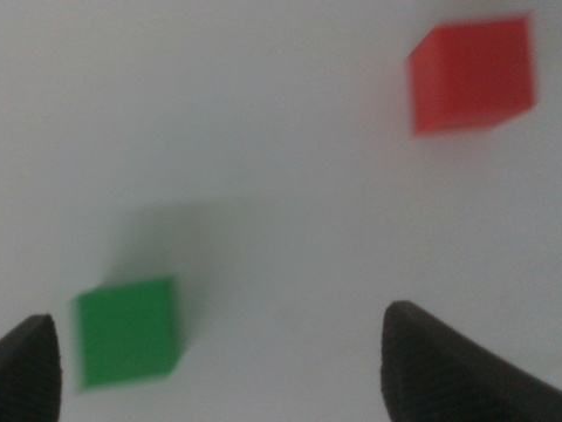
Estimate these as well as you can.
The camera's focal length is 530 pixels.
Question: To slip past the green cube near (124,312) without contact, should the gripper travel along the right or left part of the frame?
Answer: right

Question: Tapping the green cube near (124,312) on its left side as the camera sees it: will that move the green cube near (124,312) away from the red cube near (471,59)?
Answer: no

